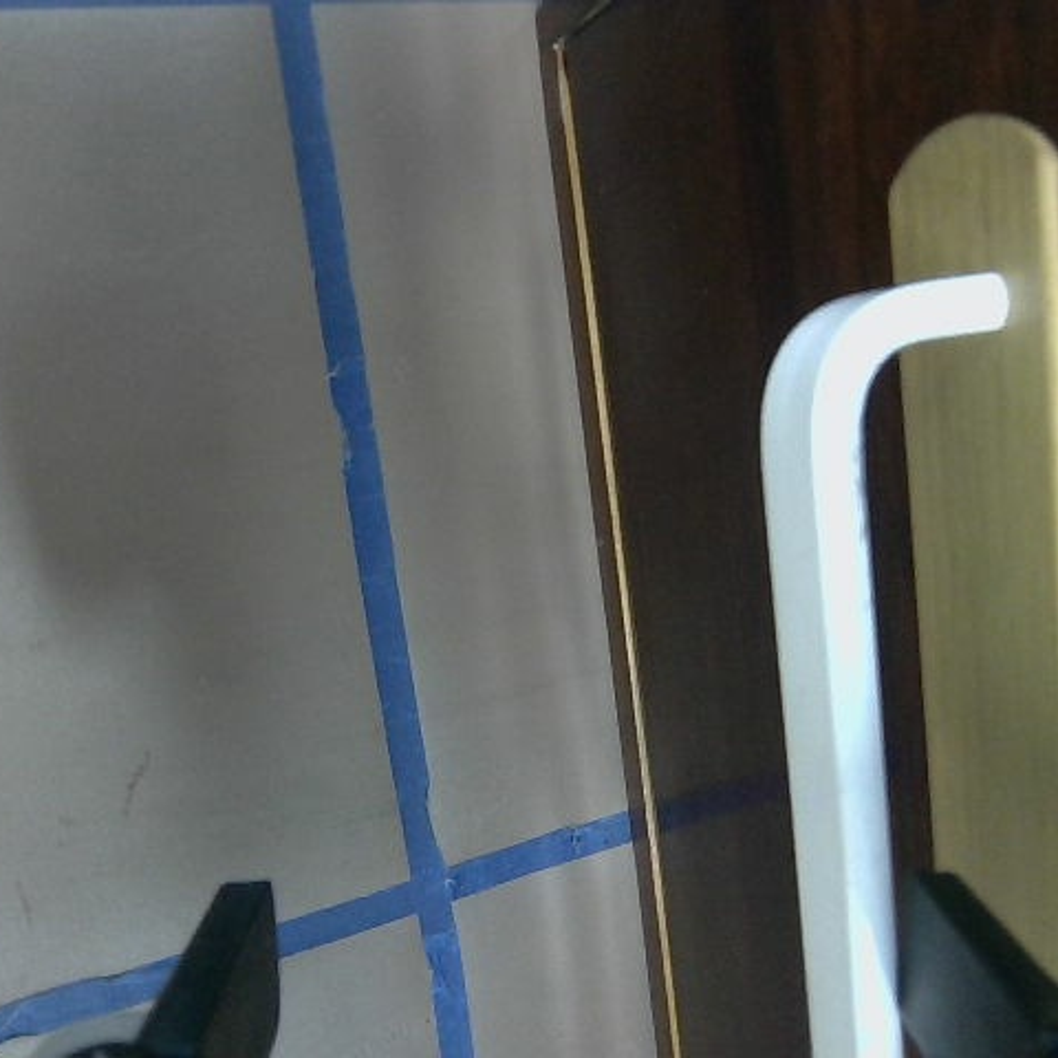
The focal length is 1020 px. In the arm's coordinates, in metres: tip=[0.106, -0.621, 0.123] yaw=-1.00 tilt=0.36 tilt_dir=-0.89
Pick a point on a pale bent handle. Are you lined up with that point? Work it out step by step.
Pale bent handle: at (825, 730)
Spot straight below the gripper: (390, 716)
Offset right in the picture ≈ 0.023 m
Offset up in the picture ≈ 0.032 m
Picture right, in the arm's axes = (cos(yaw), sin(yaw)) = (cos(-1.00), sin(-1.00)) = (0.540, -0.841)
Picture up, in the arm's axes = (-sin(yaw), cos(yaw)) = (0.841, 0.540)
Move = offset right * picture right + offset up * picture up = 0.023 * (0.540, -0.841) + 0.032 * (0.841, 0.540) = (0.039, -0.002) m
Goal = tip + move = (0.106, -0.621) + (0.039, -0.002) = (0.145, -0.623) m
Length of the move = sqrt(0.039^2 + (-0.002)^2) = 0.039 m
Lined up (within 0.02 m)? 0.039 >= 0.02, so no
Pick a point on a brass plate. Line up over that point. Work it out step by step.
Brass plate: at (992, 554)
Spot straight below the gripper: (390, 716)
Offset right in the picture ≈ 0.050 m
Offset up in the picture ≈ 0.054 m
Picture right, in the arm's axes = (cos(yaw), sin(yaw)) = (cos(-1.00), sin(-1.00)) = (0.540, -0.841)
Picture up, in the arm's axes = (-sin(yaw), cos(yaw)) = (0.841, 0.540)
Move = offset right * picture right + offset up * picture up = 0.050 * (0.540, -0.841) + 0.054 * (0.841, 0.540) = (0.072, -0.013) m
Goal = tip + move = (0.106, -0.621) + (0.072, -0.013) = (0.178, -0.634) m
Length of the move = sqrt(0.072^2 + (-0.013)^2) = 0.073 m
Lined up already (within 0.02 m)? 0.073 >= 0.02, so no
